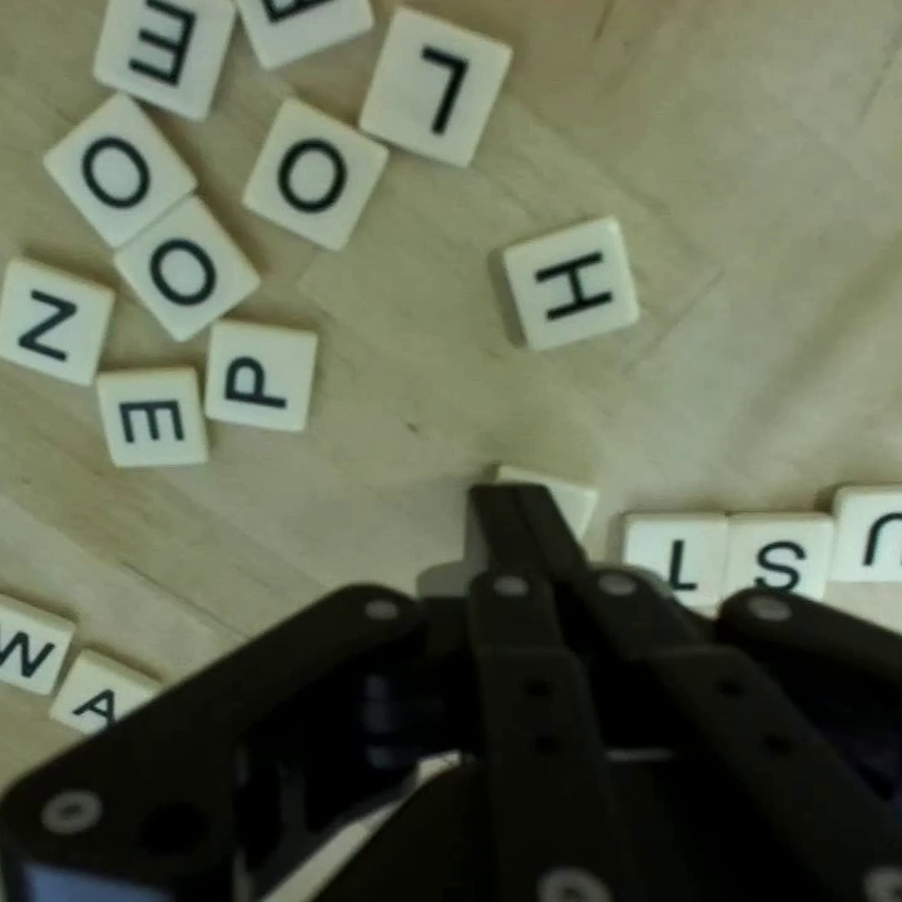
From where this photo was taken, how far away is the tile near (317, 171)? ~0.149 m
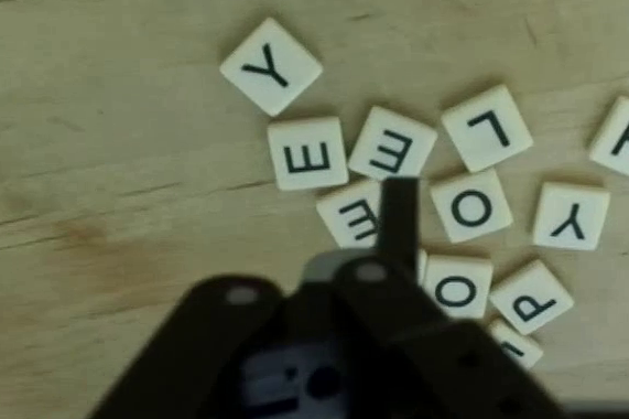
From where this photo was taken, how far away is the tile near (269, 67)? ~0.202 m
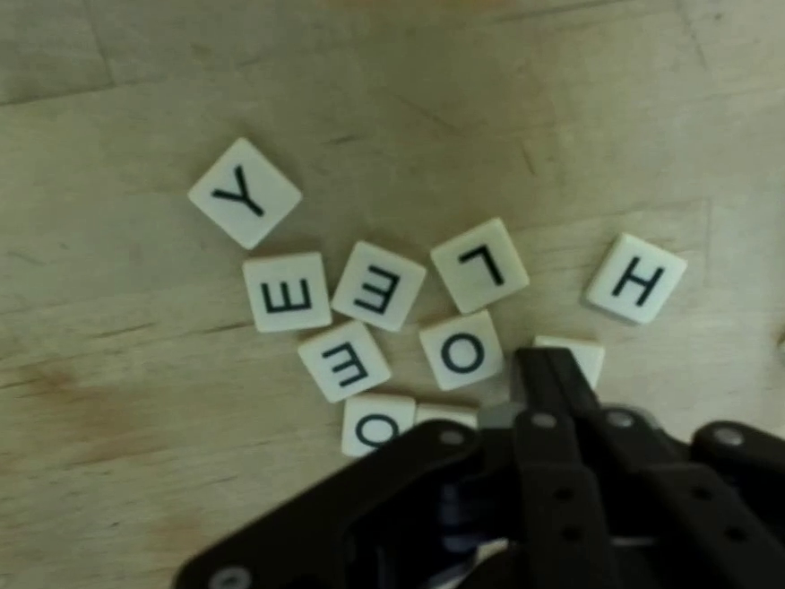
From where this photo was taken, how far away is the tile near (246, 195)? ~0.151 m
